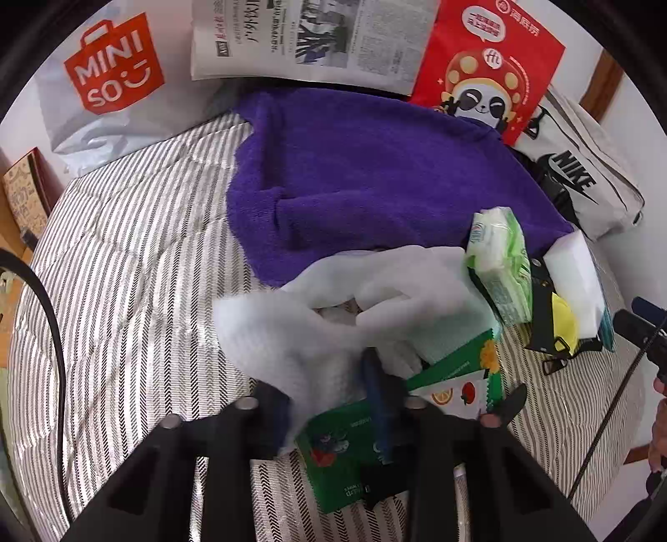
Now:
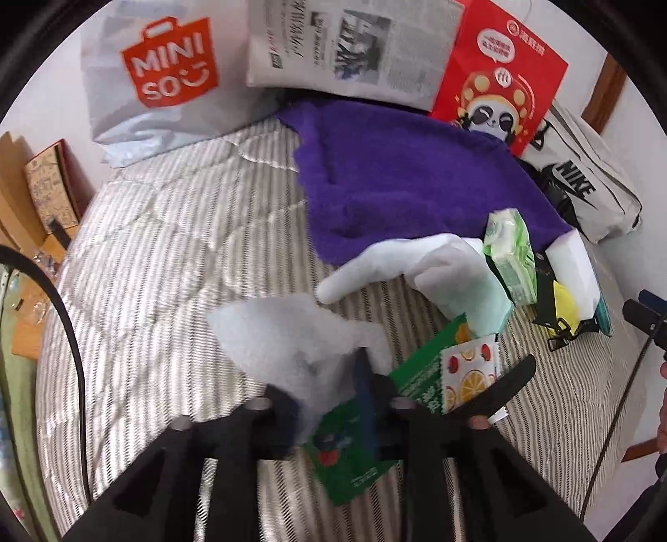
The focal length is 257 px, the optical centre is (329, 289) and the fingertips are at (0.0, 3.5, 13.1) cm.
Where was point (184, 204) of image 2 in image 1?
[125, 218]
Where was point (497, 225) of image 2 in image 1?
[485, 229]
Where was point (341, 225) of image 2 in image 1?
[274, 239]
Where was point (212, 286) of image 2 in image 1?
[141, 312]
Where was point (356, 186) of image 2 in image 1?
[305, 187]
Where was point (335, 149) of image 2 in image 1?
[293, 143]
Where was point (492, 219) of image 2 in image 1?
[479, 221]
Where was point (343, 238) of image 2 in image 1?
[285, 251]
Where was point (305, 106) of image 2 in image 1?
[260, 96]
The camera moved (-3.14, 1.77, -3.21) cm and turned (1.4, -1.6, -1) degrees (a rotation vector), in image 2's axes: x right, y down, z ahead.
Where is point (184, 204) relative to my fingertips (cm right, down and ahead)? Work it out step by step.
Same point in image 1: (125, 218)
Lens distortion: too large to triangulate
Depth ≈ 18.7 cm
Right of the camera ≈ -12.5 cm
Down from the camera ≈ -7.3 cm
From the fingertips = (right, down, depth) - fingertips = (-12.5, -7.3, 18.7) - (0.0, 3.5, 13.1) = (-12.5, -10.8, 5.6) cm
Between the fingers? no
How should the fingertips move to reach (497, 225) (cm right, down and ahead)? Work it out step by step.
Same point in image 1: (485, 229)
Lens distortion: too large to triangulate
Depth ≈ 16.4 cm
Right of the camera ≈ 13.1 cm
Down from the camera ≈ -5.0 cm
From the fingertips = (right, down, depth) - fingertips = (13.1, -5.0, 16.4) - (0.0, 3.5, 13.1) = (13.1, -8.5, 3.3) cm
Between the fingers? no
